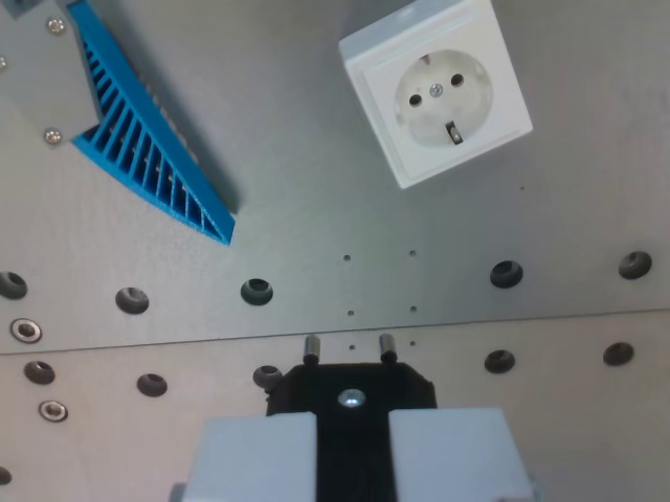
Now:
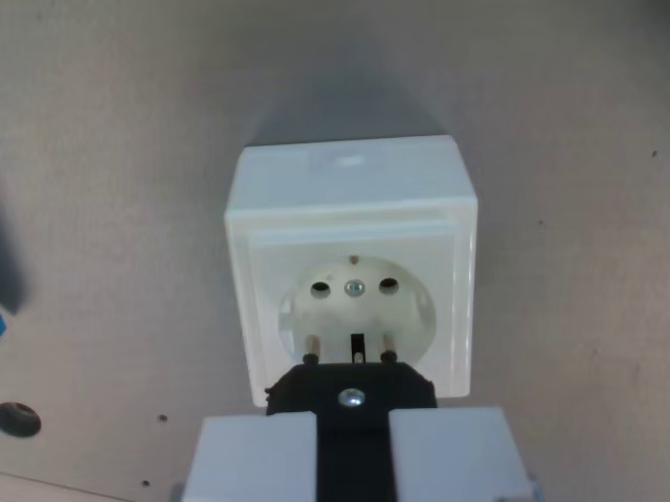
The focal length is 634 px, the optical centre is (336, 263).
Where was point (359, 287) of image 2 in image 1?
[439, 89]
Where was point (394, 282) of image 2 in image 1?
[460, 78]
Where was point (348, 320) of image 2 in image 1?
[440, 115]
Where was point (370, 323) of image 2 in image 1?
[454, 112]
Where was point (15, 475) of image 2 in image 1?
[266, 336]
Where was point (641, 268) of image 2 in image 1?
[631, 18]
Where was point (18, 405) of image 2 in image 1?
[253, 282]
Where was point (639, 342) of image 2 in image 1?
[655, 75]
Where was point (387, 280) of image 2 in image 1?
[455, 77]
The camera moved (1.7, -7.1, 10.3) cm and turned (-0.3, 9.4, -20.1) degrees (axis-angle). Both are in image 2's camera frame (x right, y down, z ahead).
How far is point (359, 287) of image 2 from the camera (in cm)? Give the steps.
Match in image 1: (439, 89)
Lens distortion: small
Without the rotation = (439, 89) rotated by (0.3, -9.4, 20.1) degrees = (389, 116)
Parallax in y = 116 - 287 = -171 px
Pixels from centre = 116 - 263 = -147 px
Depth = (focal length * move down - pixels from centre * move ahead) / parallax = (634 * (-7.1) - (-147) * 10.3) / (-171) = (-4501.4 - (-1514.1)) / (-171) = -2987.3 / (-171) = 17.5 cm
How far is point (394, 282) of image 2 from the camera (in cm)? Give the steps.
Match in image 1: (460, 78)
Lens distortion: small
Without the rotation = (460, 78) rotated by (0.3, -9.4, 20.1) degrees = (411, 114)
Parallax in y = 114 - 282 = -168 px
Pixels from centre = 114 - 263 = -149 px
Depth = (focal length * move down - pixels from centre * move ahead) / parallax = (634 * (-7.1) - (-149) * 10.3) / (-168) = (-4501.4 - (-1534.7)) / (-168) = -2966.7 / (-168) = 17.7 cm
